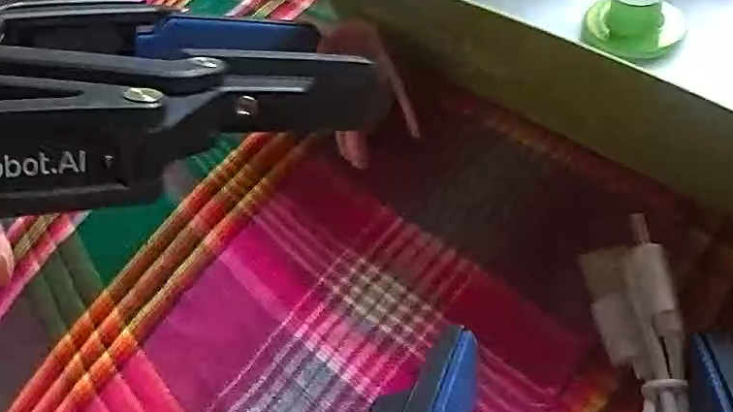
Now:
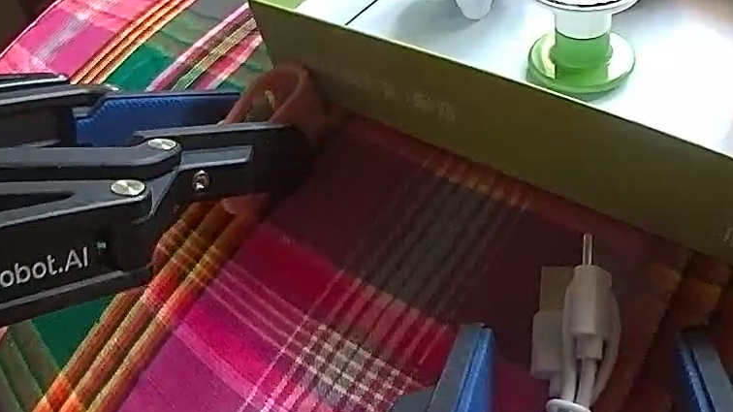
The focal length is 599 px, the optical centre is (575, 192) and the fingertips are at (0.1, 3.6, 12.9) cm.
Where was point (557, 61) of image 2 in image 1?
[610, 26]
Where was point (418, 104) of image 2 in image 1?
[472, 57]
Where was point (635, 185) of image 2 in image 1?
[675, 148]
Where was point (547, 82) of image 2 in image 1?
[600, 45]
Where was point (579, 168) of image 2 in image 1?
[623, 129]
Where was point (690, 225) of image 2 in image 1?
[726, 192]
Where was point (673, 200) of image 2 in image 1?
[710, 165]
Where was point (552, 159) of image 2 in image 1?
[597, 118]
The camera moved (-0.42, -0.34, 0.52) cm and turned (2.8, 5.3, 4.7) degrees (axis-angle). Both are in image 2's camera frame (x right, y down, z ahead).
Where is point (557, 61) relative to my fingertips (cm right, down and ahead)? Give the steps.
In image 1: (610, 26)
Lens distortion: too large to triangulate
Depth by eye ≈ 17.6 cm
Right of the camera = (x - centre x) * depth / focal length = (557 - 575) * 17.6 / 599 = -0.5 cm
Down from the camera = (y - centre y) * depth / focal length = (61 - 192) * 17.6 / 599 = -3.8 cm
From the fingertips = (right, down, depth) - fingertips = (-0.5, -3.8, 17.6) - (0.1, 3.6, 12.9) = (-0.6, -7.4, 4.7) cm
Is that point where the fingertips would close? no
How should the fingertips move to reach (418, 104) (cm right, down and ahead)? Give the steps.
In image 1: (472, 57)
Lens distortion: too large to triangulate
Depth by eye ≈ 15.1 cm
Right of the camera ≈ -4.1 cm
Down from the camera ≈ -2.3 cm
From the fingertips = (right, down, depth) - fingertips = (-4.1, -2.3, 15.1) - (0.1, 3.6, 12.9) = (-4.2, -5.9, 2.2) cm
Is that point where the fingertips would close? no
